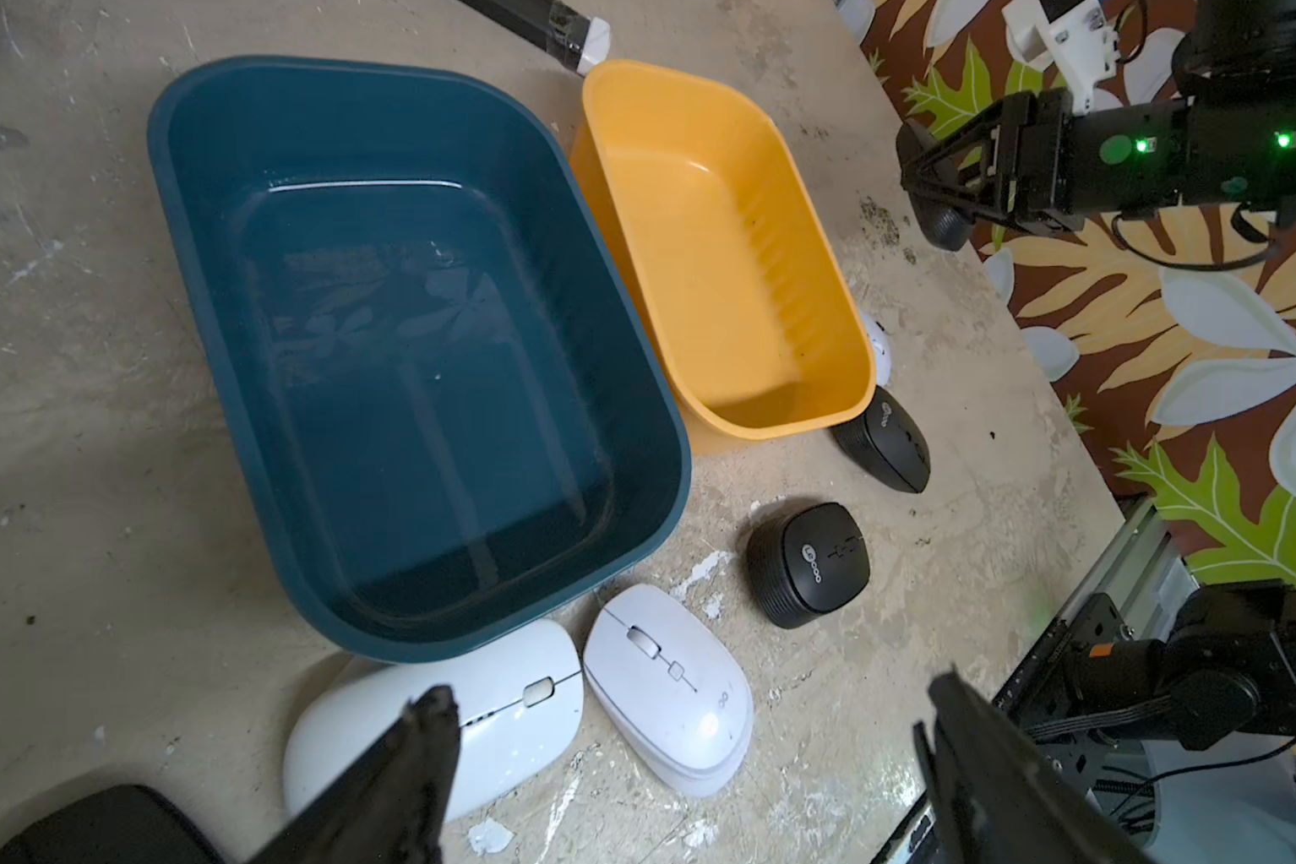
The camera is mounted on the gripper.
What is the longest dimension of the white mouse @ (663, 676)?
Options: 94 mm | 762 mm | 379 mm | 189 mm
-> 94 mm
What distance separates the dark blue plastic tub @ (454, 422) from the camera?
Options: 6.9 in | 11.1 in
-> 11.1 in
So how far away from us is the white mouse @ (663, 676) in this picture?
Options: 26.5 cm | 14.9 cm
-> 26.5 cm
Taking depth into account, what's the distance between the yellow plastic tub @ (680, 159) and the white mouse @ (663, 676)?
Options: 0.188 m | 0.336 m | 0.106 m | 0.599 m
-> 0.336 m
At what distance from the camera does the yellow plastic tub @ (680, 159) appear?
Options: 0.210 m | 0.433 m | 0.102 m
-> 0.433 m
